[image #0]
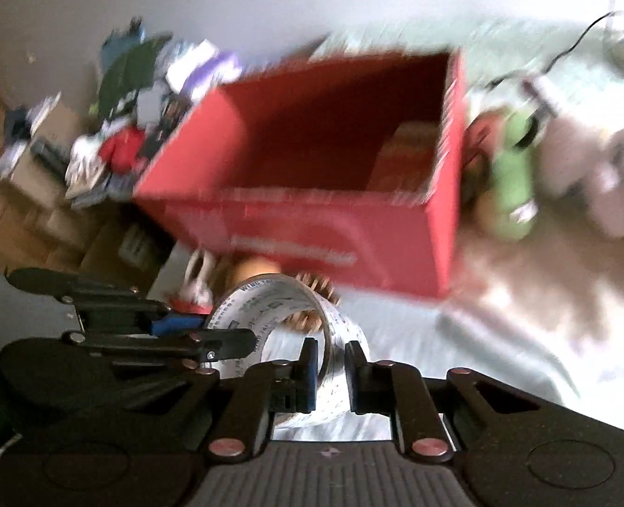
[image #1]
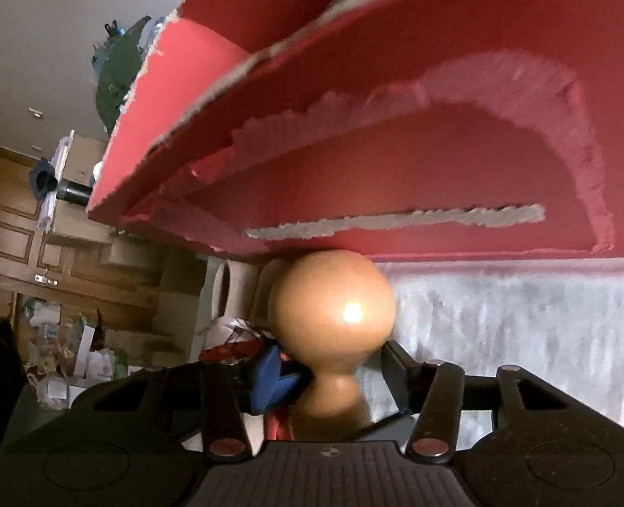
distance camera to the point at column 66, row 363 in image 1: 1.808 meters.
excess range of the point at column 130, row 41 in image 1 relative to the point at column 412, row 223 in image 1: 0.427 meters.
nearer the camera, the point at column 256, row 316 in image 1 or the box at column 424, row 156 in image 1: The box at column 424, row 156 in image 1.
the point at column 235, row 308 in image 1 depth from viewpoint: 0.200 meters.
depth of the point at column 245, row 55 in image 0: 0.798 meters.
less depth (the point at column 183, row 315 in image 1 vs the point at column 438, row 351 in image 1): The point at column 438, row 351 in image 1.
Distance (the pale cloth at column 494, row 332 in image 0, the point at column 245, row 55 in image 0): 0.875 meters.
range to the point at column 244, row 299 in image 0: 0.170 meters.
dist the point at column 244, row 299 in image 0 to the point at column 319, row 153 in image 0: 0.288 meters.
